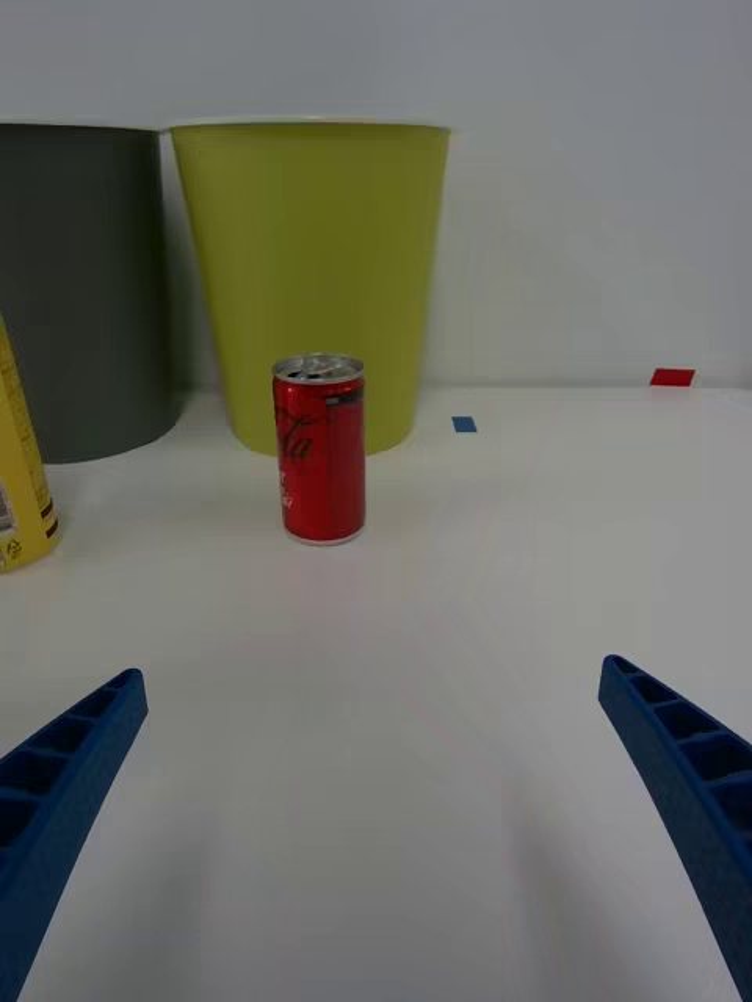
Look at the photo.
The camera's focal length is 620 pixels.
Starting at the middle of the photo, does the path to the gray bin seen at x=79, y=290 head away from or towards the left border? Towards.
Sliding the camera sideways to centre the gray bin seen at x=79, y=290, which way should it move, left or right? Left.
